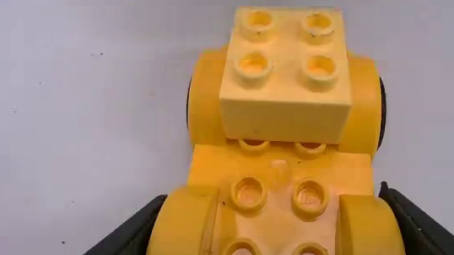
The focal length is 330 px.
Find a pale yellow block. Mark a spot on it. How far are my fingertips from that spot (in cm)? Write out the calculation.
Where the fingertips would meet: pixel (275, 209), depth ≈ 9.5 cm
Pale yellow block: pixel (287, 75), depth ≈ 8.4 cm
Forward = object depth − fingertip depth = 8.4 − 9.5 = -1.1 cm
Right of the fingertips ≈ 0.3 cm
Down from the fingertips ≈ -3.8 cm
Straight-line distance = √(forward² + right² + down²) = √((-1.1)² + 0.3² + (-3.8)²) = 4.0 cm
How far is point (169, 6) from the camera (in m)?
0.160
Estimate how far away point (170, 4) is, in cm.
16.1
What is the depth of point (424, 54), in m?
0.145
